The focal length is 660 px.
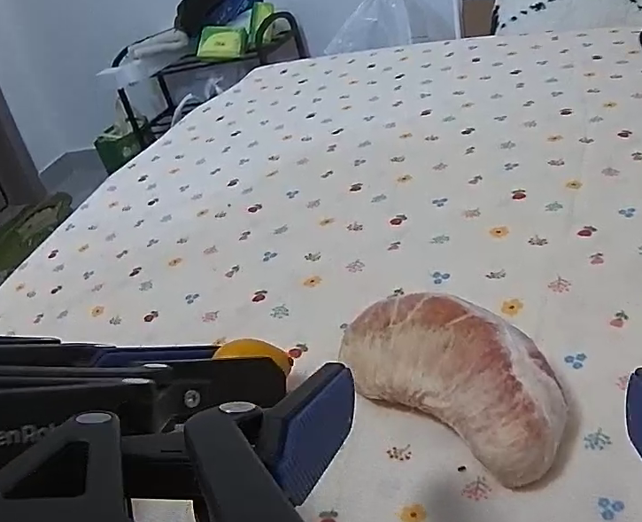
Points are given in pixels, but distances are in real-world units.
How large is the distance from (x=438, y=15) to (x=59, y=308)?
60.65 inches

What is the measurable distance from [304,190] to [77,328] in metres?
0.139

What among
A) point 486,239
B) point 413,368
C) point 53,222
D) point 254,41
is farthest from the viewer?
point 53,222

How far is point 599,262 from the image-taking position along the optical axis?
0.229m

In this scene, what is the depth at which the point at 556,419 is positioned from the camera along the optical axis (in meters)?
0.171

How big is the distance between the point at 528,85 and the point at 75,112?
249.9 cm

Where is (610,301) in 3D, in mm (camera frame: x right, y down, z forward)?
(99, 15, 213)

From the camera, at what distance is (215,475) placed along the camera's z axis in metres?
0.079

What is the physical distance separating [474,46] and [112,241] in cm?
29.5

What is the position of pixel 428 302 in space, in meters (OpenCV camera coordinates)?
(0.035, 0.014, 0.214)

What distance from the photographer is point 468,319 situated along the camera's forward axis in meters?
0.201

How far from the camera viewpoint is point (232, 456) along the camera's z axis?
0.084m

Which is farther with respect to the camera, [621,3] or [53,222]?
[53,222]

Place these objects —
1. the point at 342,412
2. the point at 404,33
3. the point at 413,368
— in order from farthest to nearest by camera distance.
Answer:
the point at 404,33, the point at 413,368, the point at 342,412

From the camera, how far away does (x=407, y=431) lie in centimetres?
20.0

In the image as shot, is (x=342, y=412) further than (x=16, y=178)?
No

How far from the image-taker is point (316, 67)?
53.0cm

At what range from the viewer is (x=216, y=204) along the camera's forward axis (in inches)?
14.69

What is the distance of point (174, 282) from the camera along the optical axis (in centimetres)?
31.8

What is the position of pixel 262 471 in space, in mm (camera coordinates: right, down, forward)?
(-8, 26, 81)

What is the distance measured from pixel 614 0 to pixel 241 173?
0.556 metres

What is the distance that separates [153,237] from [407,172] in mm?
146

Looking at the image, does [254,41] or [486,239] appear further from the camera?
[254,41]
